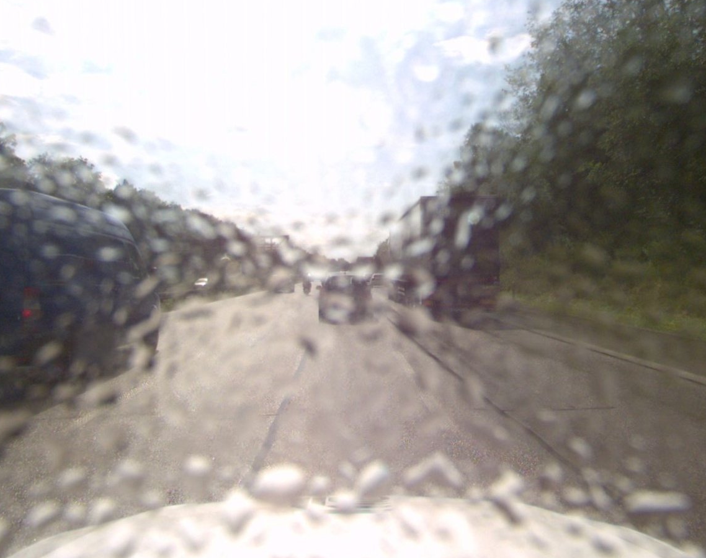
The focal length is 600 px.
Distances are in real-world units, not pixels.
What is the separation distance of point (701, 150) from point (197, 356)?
2040 centimetres

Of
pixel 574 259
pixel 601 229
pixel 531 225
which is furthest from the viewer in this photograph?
pixel 531 225

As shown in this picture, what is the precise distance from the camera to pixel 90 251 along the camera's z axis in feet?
29.9

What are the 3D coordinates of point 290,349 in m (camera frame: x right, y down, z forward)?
(-1.25, 1.37, 11.89)

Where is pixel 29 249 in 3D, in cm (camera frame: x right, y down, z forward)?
(-399, -36, 725)

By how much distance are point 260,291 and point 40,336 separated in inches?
1774

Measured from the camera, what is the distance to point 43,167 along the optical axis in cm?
7331

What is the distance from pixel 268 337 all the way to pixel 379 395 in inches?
278

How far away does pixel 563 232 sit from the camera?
4308 centimetres

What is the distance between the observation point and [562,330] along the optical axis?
15288 millimetres

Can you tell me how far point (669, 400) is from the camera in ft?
23.0

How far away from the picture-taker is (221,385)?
324 inches

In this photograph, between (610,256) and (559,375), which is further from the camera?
(610,256)

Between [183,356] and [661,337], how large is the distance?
10.1 metres

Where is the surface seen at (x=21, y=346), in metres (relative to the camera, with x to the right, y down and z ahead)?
(-3.89, 0.78, 6.91)

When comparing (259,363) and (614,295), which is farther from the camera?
(614,295)

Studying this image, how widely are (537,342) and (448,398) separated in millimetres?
6095

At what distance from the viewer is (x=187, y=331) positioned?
16.1 metres

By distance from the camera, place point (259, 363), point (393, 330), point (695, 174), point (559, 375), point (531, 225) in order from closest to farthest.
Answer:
point (559, 375)
point (259, 363)
point (393, 330)
point (695, 174)
point (531, 225)

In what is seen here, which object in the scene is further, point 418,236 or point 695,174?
point 695,174

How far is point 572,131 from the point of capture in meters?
34.5

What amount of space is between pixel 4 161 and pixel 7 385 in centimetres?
6779

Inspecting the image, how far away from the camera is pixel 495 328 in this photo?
16.0 m
